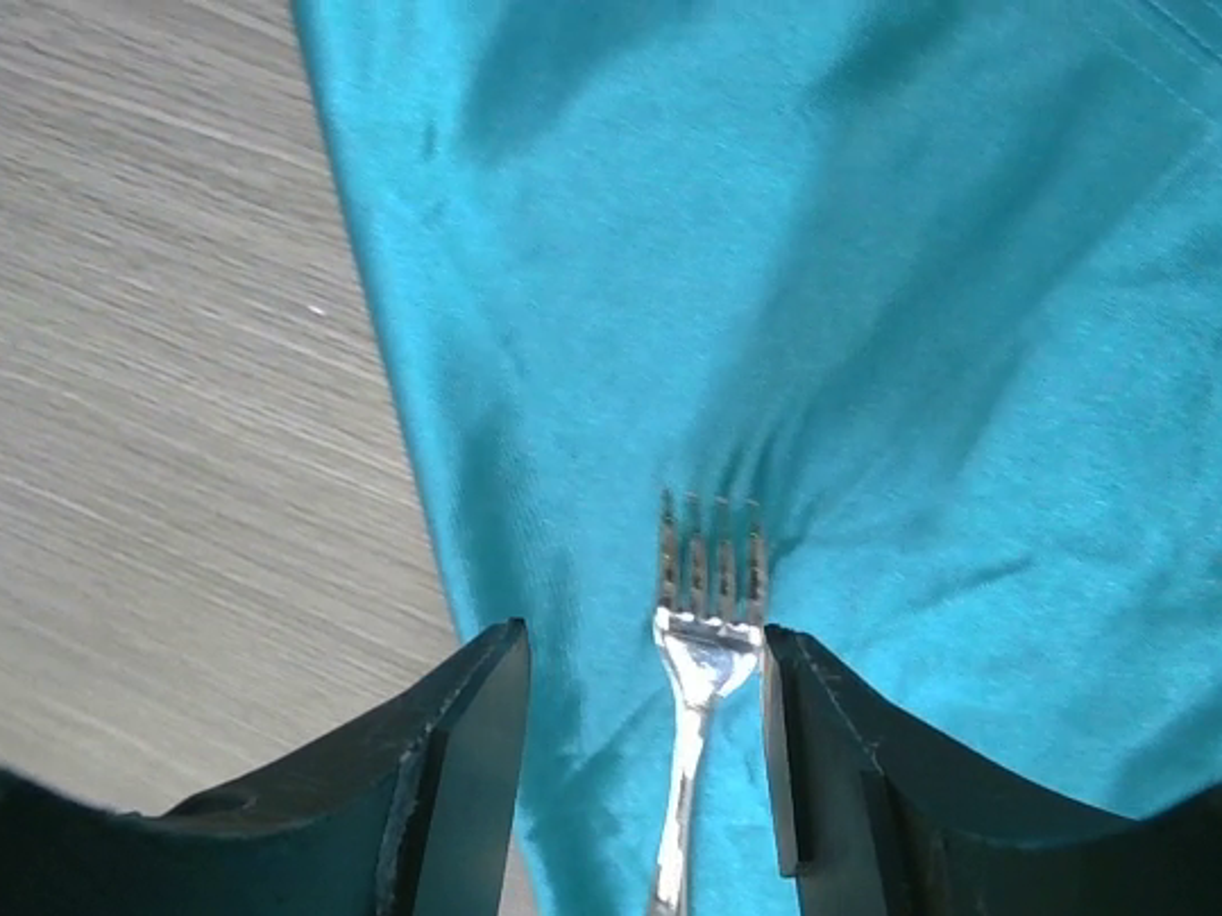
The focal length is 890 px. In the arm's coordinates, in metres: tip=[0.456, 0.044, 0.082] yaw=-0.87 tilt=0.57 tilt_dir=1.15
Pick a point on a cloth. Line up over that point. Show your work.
Cloth: at (1000, 289)
Spot straight below the gripper: (727, 524)
Gap right in the image ≈ 0.053 m
Gap up in the image ≈ 0.056 m
Image right, in the arm's axes = (cos(yaw), sin(yaw)) = (cos(-0.87), sin(-0.87)) = (0.645, -0.764)
Image up, in the arm's axes = (-sin(yaw), cos(yaw)) = (0.764, 0.645)
Move = gap right × image right + gap up × image up = 0.053 × (0.645, -0.764) + 0.056 × (0.764, 0.645) = (0.077, -0.004) m
New position = tip + move = (0.456, 0.044) + (0.077, -0.004) = (0.533, 0.040) m
Length of the move = √(0.077² + (-0.004)²) = 0.077 m
Lined up already (within 0.02 m)? 0.077 ≥ 0.02, so no
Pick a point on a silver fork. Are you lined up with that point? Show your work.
Silver fork: at (708, 647)
Spot straight below the gripper: (727, 524)
Gap right in the image ≈ -0.002 m
Gap up in the image ≈ -0.029 m
Image right, in the arm's axes = (cos(yaw), sin(yaw)) = (cos(-0.87), sin(-0.87)) = (0.645, -0.764)
Image up, in the arm's axes = (-sin(yaw), cos(yaw)) = (0.764, 0.645)
Move = gap right × image right + gap up × image up = -0.002 × (0.645, -0.764) + (-0.029) × (0.764, 0.645) = (-0.023, -0.017) m
New position = tip + move = (0.456, 0.044) + (-0.023, -0.017) = (0.433, 0.027) m
Length of the move = √((-0.023)² + (-0.017)²) = 0.029 m
Lined up (within 0.02 m)? 0.029 ≥ 0.02, so no
